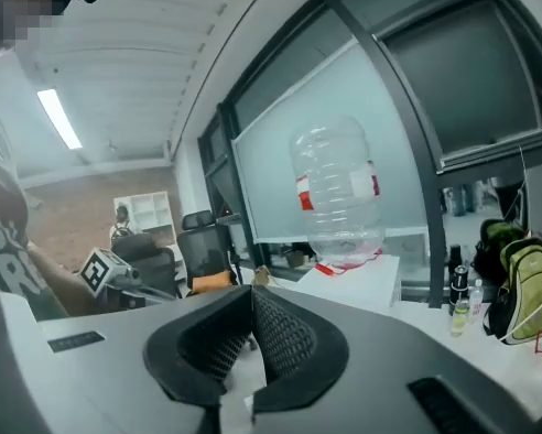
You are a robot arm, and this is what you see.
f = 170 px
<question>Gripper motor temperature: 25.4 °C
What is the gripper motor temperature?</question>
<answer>25.4 °C</answer>
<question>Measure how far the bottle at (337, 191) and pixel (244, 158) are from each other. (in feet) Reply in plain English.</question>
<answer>The direct distance between the bottle at (337, 191) and pixel (244, 158) works out to 5.1 ft.</answer>
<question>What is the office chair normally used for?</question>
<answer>It is normally used for sitting on, such as at a desk.</answer>
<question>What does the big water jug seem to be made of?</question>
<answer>It seems to be made of clear plastic.</answer>
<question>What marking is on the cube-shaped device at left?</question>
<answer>It has a black and white square marker pattern.</answer>
